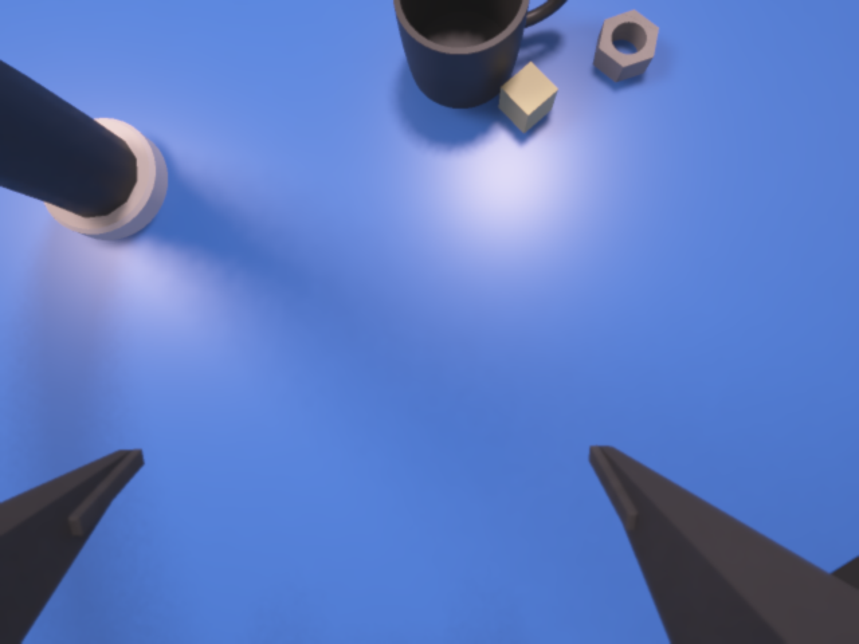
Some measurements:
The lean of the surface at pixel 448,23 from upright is 90°.
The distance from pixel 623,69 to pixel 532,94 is 71 millimetres.
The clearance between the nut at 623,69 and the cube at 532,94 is 46 millimetres.
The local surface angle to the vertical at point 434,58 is 0°.
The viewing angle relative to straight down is 7°.
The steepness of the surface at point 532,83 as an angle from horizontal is 0°.
